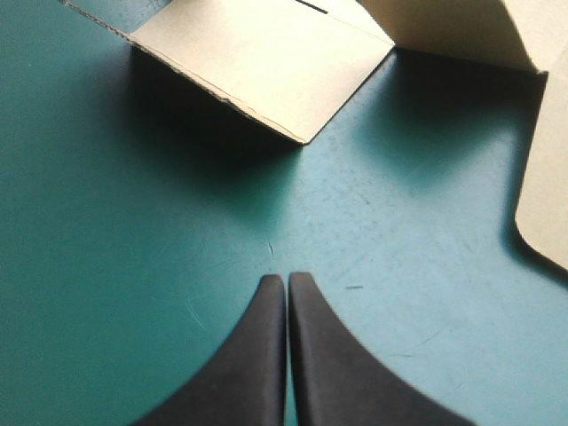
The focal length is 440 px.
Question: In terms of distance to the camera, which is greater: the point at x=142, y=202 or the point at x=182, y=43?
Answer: point at x=182, y=43

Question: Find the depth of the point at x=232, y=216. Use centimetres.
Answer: 26.0

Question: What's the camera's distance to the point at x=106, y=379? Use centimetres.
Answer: 22.3

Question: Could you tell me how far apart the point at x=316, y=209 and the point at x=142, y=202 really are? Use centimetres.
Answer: 10.7

